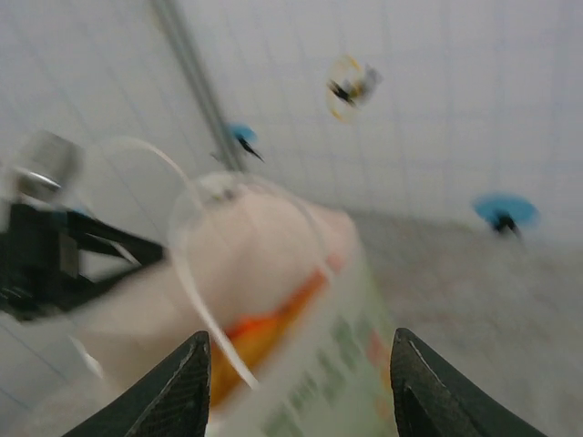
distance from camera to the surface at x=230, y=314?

Estimated at 13.4 inches.

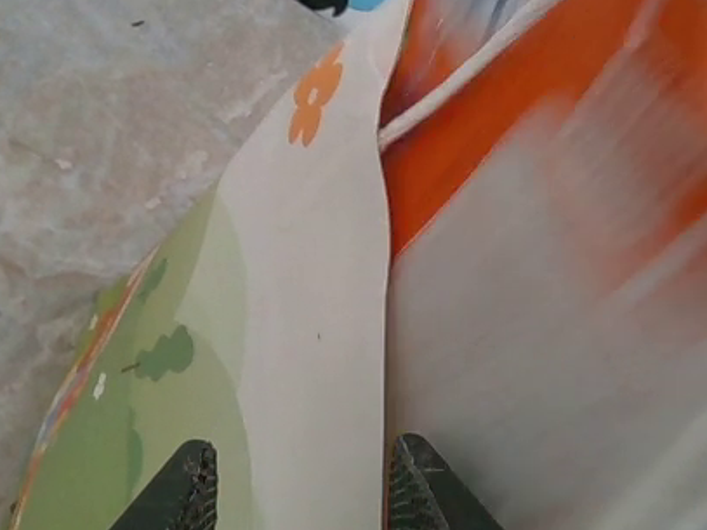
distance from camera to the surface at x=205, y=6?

Estimated at 18.1 inches.

